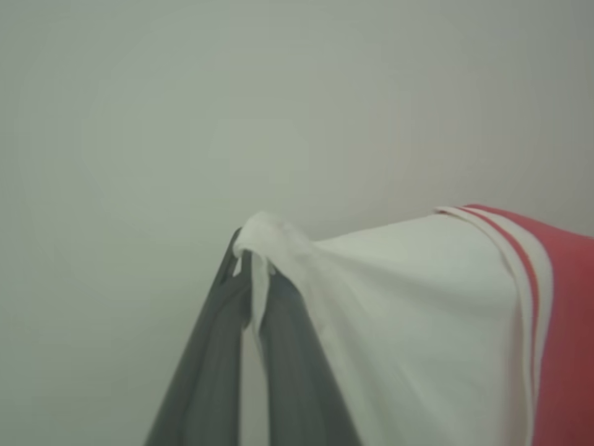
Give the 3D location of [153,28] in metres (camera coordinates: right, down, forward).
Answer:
(-0.120, -0.164, 0.236)

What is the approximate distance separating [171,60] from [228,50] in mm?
51

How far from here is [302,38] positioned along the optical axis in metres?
0.272

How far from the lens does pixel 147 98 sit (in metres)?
0.248

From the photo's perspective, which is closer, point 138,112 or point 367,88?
point 138,112

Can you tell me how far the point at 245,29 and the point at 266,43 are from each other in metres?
0.022

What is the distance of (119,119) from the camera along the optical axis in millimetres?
244

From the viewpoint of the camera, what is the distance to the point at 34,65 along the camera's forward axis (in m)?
0.217

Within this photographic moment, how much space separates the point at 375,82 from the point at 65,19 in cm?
27.7

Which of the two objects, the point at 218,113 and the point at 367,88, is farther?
the point at 367,88

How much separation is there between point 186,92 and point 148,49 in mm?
47

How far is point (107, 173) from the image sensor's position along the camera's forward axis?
0.251 metres

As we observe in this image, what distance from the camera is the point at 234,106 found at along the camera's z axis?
26.7 cm

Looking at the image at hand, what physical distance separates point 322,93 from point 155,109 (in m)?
0.153

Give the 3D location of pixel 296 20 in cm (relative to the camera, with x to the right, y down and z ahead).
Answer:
(-0.1, -18.4, 26.8)

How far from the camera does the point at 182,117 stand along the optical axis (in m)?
0.256

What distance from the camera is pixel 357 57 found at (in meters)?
0.289

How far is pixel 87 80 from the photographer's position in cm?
23.1

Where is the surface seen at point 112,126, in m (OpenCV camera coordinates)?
(-0.159, -0.083, 0.243)

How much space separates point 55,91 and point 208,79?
0.127 metres

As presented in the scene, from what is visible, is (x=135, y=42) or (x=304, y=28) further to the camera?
(x=304, y=28)
